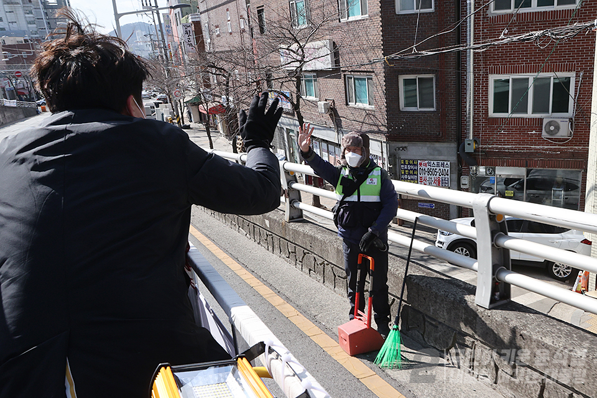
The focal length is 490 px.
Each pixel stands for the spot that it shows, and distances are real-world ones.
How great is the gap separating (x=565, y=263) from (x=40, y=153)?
2.73 meters

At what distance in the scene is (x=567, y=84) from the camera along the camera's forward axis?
17625mm

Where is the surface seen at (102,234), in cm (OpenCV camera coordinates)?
(-54, 10, 134)

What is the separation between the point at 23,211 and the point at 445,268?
41.3ft

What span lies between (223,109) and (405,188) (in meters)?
27.6

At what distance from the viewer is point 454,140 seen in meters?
20.3

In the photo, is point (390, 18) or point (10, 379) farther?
point (390, 18)

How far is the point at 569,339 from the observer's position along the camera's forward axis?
2789mm

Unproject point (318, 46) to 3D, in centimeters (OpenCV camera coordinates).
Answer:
(96, -721, 2328)

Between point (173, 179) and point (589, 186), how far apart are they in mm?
10412

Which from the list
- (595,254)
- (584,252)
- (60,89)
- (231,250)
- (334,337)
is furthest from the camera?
(584,252)

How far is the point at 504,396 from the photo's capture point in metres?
3.12

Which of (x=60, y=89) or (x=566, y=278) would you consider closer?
(x=60, y=89)

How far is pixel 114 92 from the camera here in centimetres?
157

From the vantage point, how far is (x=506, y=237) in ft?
10.5

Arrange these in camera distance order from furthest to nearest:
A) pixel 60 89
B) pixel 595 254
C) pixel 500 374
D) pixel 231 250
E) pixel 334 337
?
1. pixel 595 254
2. pixel 231 250
3. pixel 334 337
4. pixel 500 374
5. pixel 60 89

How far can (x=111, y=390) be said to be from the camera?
1369mm

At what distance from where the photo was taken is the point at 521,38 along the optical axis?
12344mm

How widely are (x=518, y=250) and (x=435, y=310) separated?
857 millimetres

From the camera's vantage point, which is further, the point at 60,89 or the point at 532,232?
the point at 532,232

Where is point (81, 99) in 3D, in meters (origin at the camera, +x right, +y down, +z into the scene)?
(-0.68, -0.31, 1.54)

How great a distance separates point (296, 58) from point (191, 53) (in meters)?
13.2

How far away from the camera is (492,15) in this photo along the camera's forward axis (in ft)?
59.7
